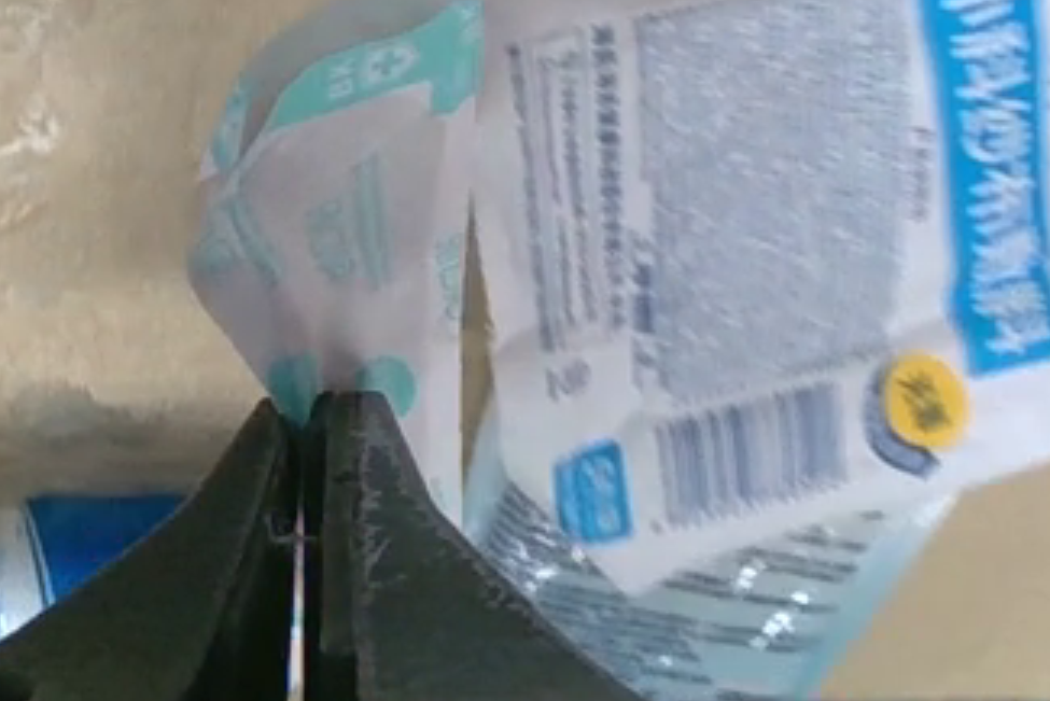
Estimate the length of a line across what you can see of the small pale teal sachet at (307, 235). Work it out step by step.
Actual size ≈ 2.6 cm
Edges: (197, 229), (464, 244)
Apparent size = √((464 - 197)² + (244 - 229)²) = 267 px
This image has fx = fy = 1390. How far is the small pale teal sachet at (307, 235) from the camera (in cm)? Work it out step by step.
Distance = focal length · actual size / apparent size = 1390 · 2.6 / 267 = 13.5 cm
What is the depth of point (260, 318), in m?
0.13
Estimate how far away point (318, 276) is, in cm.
13.1
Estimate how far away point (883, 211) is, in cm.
18.6
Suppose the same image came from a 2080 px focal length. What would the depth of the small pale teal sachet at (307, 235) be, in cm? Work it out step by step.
Distance = focal length · actual size / apparent size = 2080 · 2.6 / 267 = 20.3 cm
